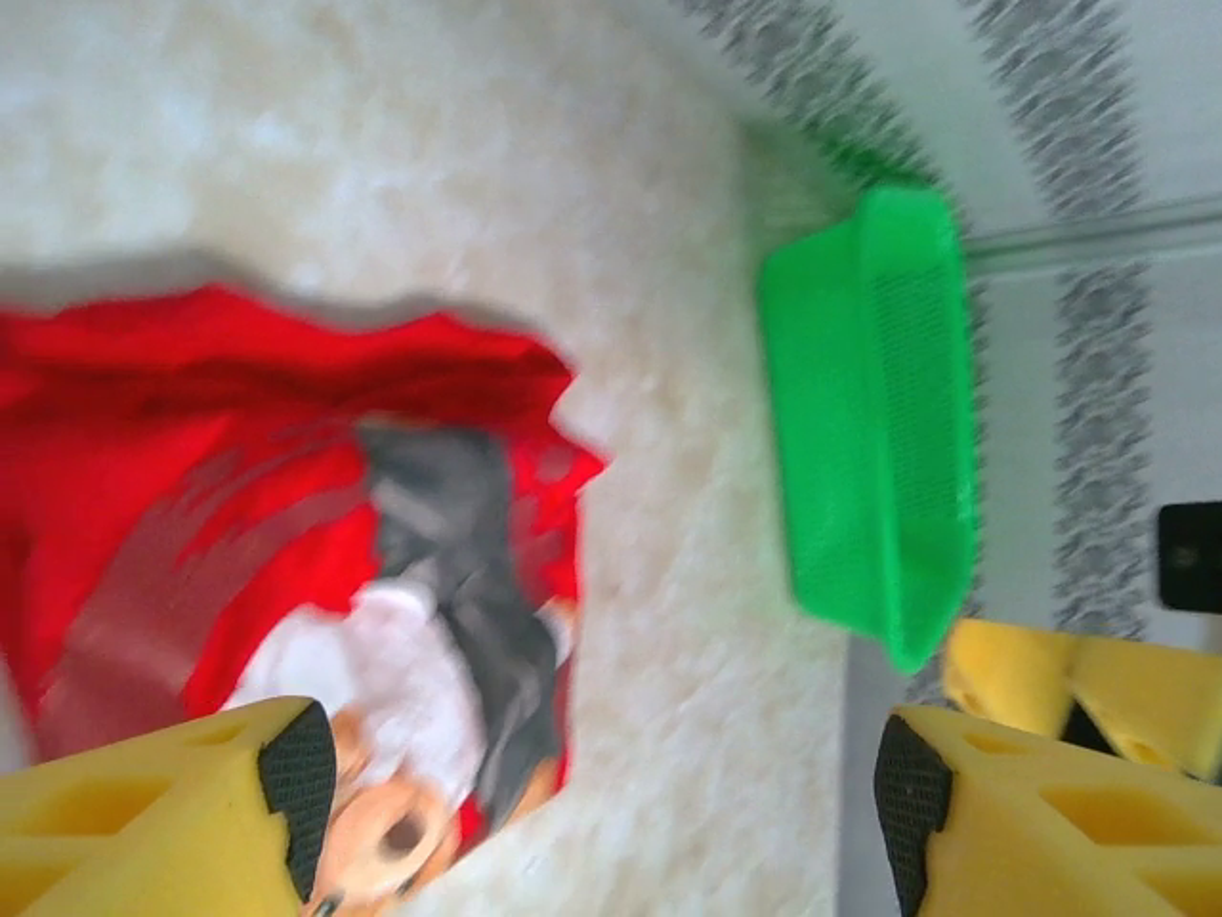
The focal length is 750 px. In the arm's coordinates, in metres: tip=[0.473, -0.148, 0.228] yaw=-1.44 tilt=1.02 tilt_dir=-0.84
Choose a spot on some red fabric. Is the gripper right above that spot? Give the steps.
Red fabric: at (138, 402)
Where the gripper would land: (87, 610)
Gap right in the image: about 0.019 m
Gap up in the image: about 0.058 m
Image right, in the arm's axes = (cos(yaw), sin(yaw)) = (cos(-1.44), sin(-1.44)) = (0.130, -0.991)
Image up, in the arm's axes = (-sin(yaw), cos(yaw)) = (0.991, 0.130)
Move = gap right * image right + gap up * image up = 0.019 * (0.130, -0.991) + 0.058 * (0.991, 0.130) = (0.060, -0.011) m
Goal = tip + move = (0.473, -0.148) + (0.060, -0.011) = (0.533, -0.159) m
Length of the move = sqrt(0.060^2 + (-0.011)^2) = 0.061 m
Lined up (within 0.02 m)? 0.061 >= 0.02, so no
